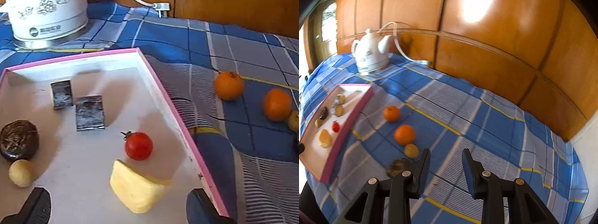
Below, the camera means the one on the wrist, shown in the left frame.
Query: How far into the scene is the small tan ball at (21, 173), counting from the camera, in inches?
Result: 8.0 in
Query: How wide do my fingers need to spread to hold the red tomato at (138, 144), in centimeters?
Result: 2.6 cm
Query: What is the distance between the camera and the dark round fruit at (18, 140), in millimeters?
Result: 227 mm
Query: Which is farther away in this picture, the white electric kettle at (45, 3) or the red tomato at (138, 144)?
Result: The white electric kettle
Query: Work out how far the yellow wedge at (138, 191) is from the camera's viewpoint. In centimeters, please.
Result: 17.7 cm
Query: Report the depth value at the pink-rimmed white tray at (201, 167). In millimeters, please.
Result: 197 mm
